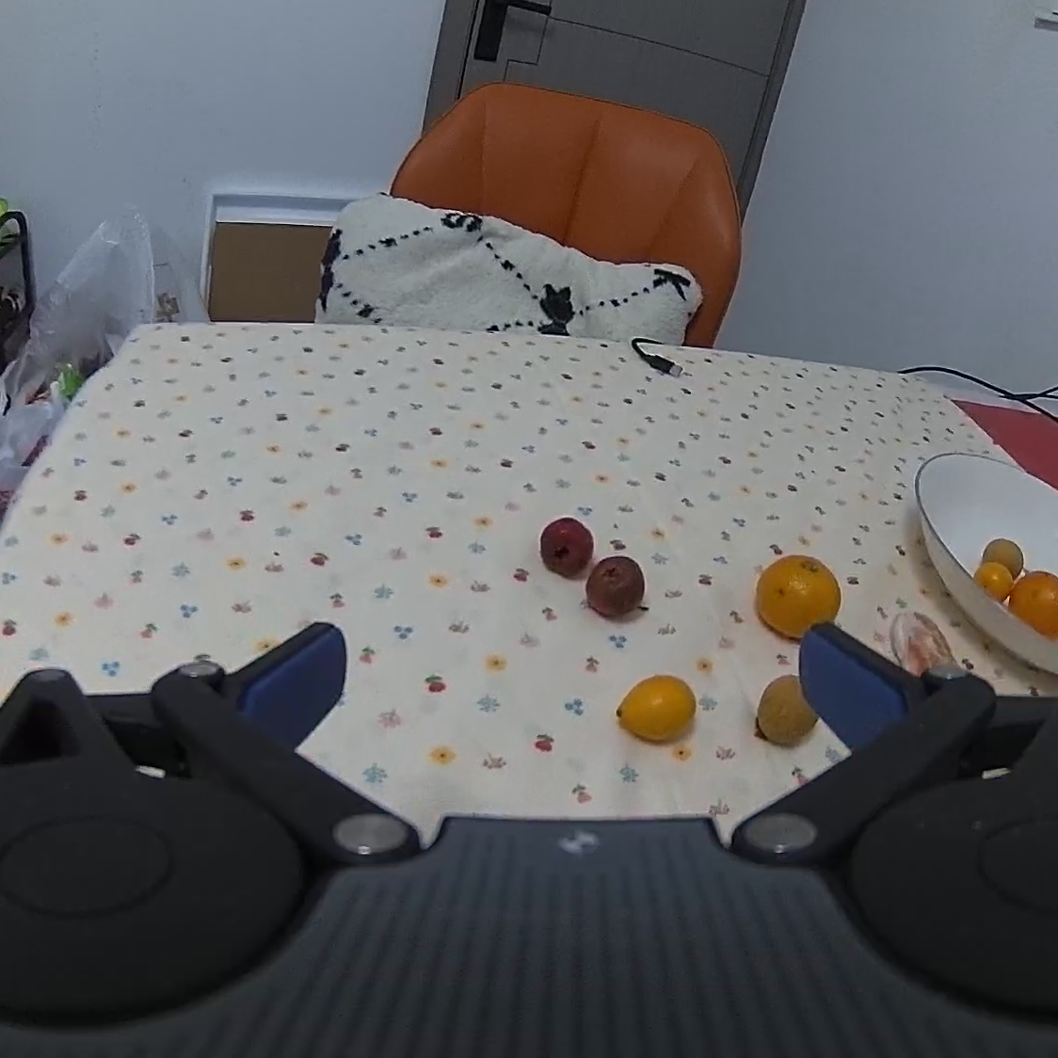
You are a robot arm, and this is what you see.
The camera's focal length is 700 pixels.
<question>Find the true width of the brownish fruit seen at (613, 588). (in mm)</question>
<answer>25 mm</answer>
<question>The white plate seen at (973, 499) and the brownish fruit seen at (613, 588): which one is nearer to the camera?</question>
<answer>the brownish fruit</answer>
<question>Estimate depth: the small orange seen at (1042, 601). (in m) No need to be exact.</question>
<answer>0.32 m</answer>
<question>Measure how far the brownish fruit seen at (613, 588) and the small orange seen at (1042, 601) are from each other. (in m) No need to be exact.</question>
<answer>0.24 m</answer>
